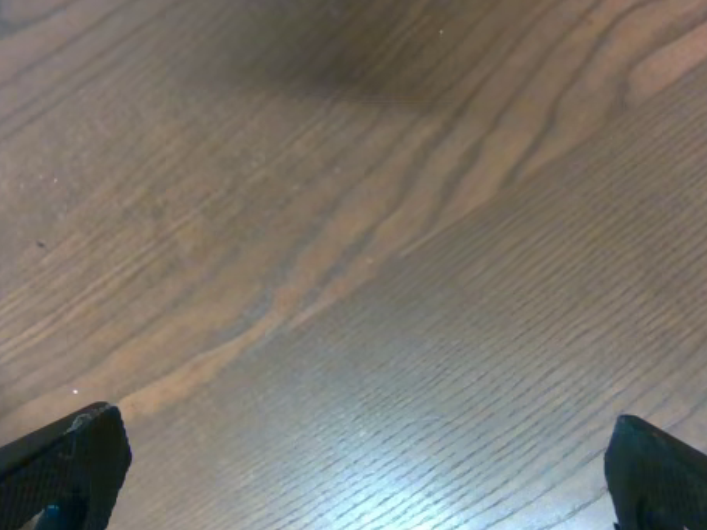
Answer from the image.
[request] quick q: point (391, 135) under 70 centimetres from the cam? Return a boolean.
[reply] True
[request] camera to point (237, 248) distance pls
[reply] Approximately 29.6 centimetres
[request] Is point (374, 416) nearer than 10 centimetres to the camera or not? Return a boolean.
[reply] False
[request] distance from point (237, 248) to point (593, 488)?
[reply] Approximately 23.8 centimetres
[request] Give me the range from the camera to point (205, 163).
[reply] Approximately 29.9 centimetres
